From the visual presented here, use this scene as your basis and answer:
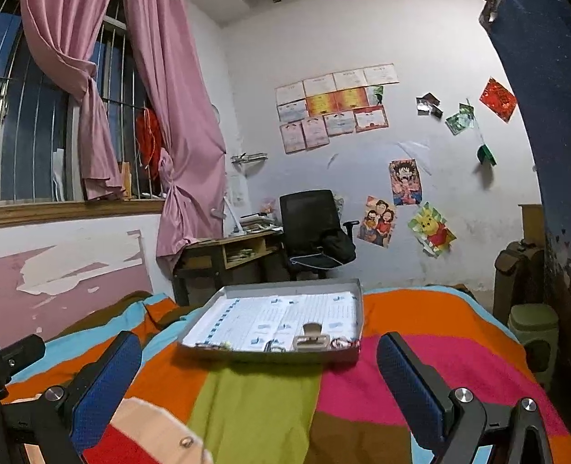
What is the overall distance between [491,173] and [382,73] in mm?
1246

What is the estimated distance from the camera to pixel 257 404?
1.217 feet

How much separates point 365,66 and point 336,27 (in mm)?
557

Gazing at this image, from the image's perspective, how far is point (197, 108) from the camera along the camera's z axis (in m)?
1.850

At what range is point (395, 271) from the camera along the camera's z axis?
2181mm

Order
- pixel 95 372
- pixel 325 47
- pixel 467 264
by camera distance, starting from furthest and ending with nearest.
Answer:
pixel 325 47
pixel 467 264
pixel 95 372

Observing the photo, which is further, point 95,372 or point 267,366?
point 267,366

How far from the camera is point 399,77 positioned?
203.8 centimetres

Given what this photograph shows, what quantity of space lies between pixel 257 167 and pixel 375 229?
1.192 m

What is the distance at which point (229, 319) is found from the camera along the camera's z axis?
0.589 meters

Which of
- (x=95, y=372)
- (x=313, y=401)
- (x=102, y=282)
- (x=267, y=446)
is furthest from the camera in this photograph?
(x=102, y=282)

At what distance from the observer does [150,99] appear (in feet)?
4.908

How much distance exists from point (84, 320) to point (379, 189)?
217.9 cm

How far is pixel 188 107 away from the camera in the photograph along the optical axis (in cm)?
174.3

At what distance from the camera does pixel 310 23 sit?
7.384 feet

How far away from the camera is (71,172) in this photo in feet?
3.246

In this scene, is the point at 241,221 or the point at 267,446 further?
the point at 241,221

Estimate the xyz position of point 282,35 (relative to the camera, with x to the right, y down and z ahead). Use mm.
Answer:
(27, -2020, 2365)

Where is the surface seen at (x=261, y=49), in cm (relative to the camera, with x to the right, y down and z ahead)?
(-19.5, -190.2, 245.6)

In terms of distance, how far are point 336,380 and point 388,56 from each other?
2.610 m

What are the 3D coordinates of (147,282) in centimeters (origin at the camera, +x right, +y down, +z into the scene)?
(-73.0, 26.5, 134.7)

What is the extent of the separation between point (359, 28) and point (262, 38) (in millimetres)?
1006
